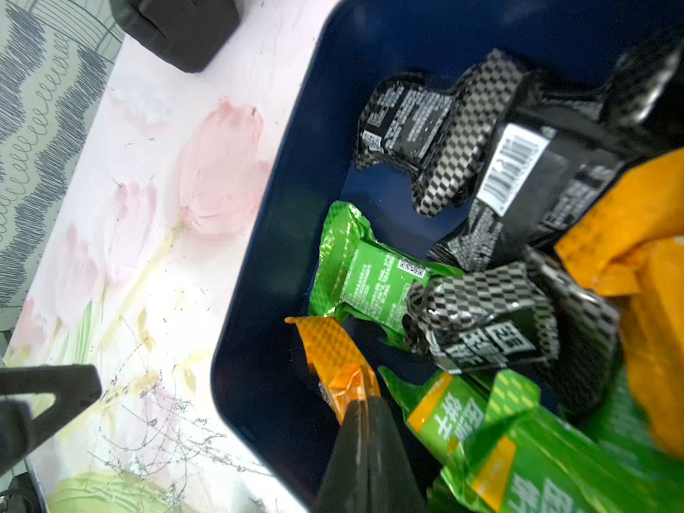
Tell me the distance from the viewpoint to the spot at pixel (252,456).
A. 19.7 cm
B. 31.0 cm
A

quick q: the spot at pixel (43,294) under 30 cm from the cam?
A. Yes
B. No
B

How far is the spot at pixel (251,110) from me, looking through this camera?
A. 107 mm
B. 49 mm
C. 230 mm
C

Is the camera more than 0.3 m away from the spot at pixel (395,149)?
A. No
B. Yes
A

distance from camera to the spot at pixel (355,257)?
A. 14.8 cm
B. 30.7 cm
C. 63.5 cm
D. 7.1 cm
A

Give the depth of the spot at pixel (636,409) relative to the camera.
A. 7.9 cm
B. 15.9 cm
A

